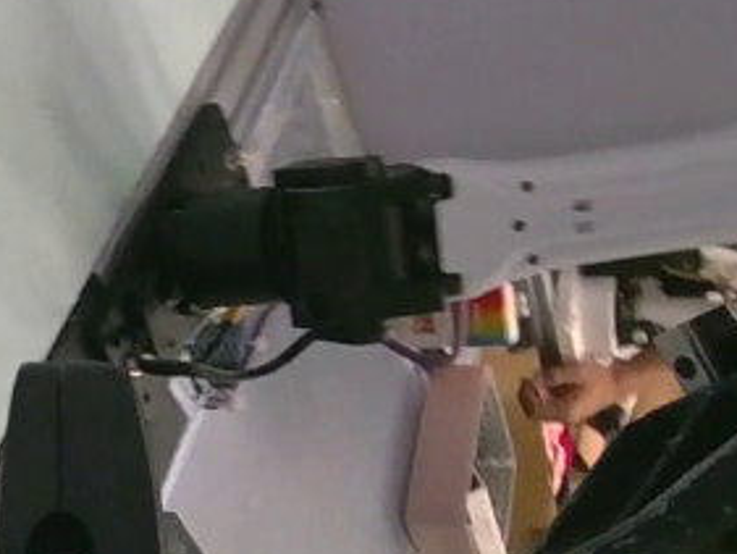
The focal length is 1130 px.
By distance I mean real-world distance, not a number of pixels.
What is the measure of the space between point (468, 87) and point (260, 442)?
0.323 meters

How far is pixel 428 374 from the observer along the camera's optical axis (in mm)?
1071

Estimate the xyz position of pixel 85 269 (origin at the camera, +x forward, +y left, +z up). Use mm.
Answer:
(547, 139, 5)

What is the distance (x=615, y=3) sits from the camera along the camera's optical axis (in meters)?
0.823

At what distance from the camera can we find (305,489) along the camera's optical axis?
789 millimetres

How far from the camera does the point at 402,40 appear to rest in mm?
872

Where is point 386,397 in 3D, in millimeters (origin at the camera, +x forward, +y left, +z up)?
(965, -12, -101)

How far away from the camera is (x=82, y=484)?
8.6 cm

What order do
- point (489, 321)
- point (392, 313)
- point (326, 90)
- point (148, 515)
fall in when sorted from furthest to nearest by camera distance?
1. point (489, 321)
2. point (326, 90)
3. point (392, 313)
4. point (148, 515)

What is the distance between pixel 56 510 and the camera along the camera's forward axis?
0.279 feet

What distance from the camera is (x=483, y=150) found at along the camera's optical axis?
3.027 feet

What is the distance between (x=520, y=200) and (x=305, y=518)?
32.5 centimetres

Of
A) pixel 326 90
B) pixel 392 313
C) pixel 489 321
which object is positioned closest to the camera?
pixel 392 313

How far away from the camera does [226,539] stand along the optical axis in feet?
2.200

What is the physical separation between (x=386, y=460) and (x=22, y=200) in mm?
522

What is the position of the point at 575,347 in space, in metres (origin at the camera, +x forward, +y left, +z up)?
(1.572, -0.258, -0.096)

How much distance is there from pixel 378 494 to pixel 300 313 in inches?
15.92

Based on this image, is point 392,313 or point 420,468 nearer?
point 392,313

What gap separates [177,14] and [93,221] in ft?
0.523

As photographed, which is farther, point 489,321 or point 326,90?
point 489,321

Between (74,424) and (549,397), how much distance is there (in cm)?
150.2

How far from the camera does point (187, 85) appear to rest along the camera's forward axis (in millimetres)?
665
